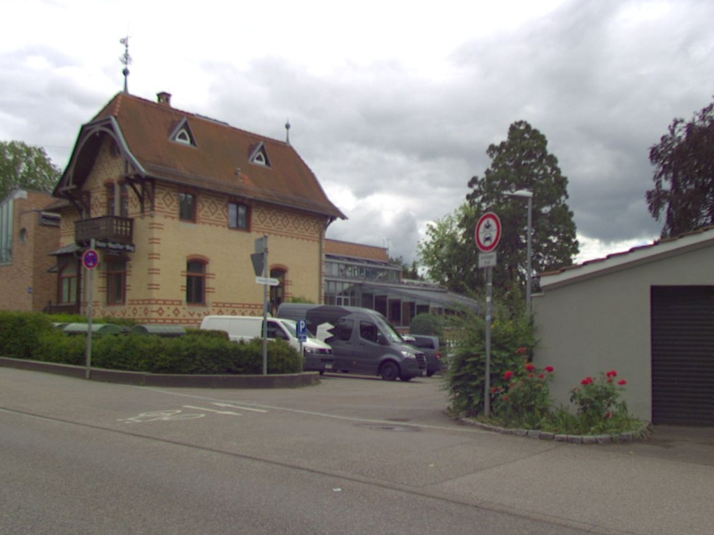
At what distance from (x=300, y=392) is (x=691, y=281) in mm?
6752

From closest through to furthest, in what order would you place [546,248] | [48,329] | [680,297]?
[680,297]
[48,329]
[546,248]

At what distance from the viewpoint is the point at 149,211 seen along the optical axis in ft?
97.7

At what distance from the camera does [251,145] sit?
120 ft

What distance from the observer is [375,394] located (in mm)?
12908

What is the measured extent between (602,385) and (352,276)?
161ft

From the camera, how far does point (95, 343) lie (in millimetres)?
16065

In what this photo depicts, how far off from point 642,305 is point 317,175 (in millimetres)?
31076

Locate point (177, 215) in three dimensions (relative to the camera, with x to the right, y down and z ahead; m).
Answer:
(-7.77, -2.17, 30.65)

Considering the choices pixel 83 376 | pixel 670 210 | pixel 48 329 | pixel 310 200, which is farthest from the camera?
pixel 670 210

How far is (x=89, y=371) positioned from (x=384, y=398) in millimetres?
6381

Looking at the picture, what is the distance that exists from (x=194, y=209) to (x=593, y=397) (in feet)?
81.9

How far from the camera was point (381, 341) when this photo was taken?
966 inches

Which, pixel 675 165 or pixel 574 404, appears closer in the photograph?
pixel 574 404

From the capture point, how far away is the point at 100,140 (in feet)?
107

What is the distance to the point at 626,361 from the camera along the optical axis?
10166mm

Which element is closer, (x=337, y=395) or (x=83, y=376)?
(x=337, y=395)

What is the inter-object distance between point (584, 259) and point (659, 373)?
199 cm

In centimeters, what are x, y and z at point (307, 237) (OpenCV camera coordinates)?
(-260, -152, 3698)

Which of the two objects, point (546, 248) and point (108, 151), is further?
point (546, 248)

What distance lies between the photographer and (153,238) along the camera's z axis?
29.6m

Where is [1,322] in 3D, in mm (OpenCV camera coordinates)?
(-9520, 1439, 18959)

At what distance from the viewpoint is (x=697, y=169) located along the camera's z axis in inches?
1962
